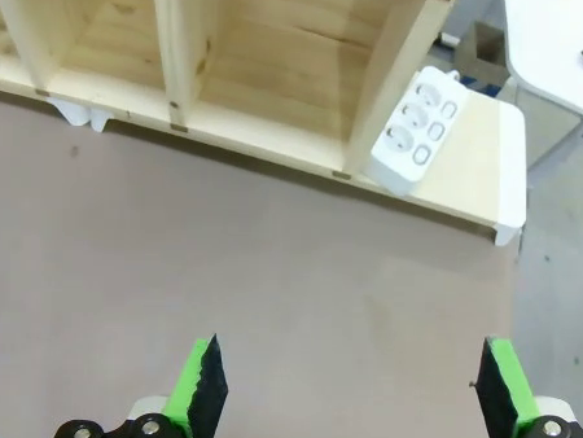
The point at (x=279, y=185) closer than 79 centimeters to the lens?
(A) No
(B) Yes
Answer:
(B) Yes
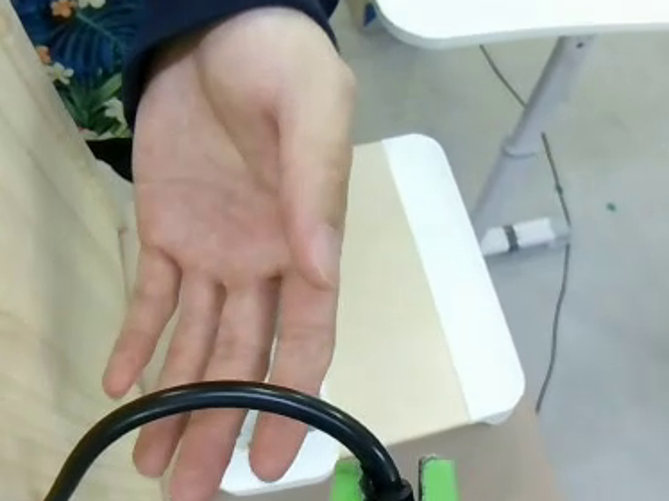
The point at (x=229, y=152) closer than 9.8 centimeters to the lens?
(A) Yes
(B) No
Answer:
(B) No
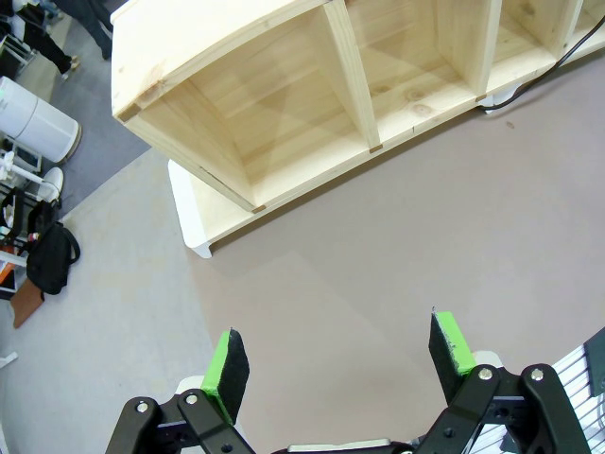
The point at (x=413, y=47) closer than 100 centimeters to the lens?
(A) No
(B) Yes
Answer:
(B) Yes
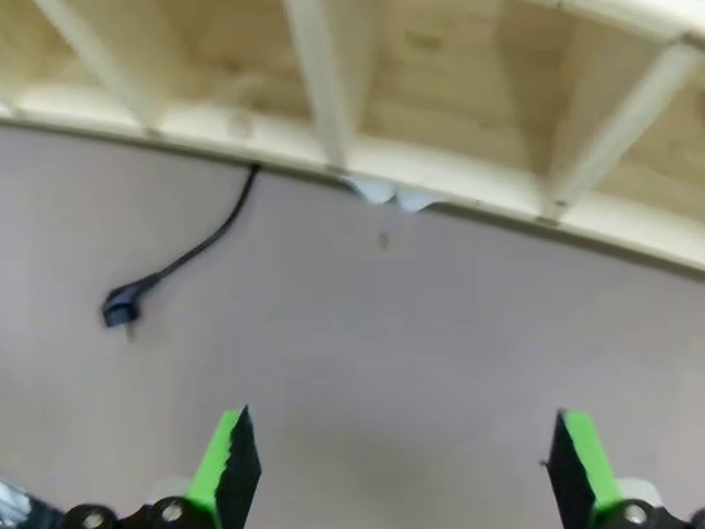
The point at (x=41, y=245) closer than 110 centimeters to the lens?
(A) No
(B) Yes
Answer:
(B) Yes
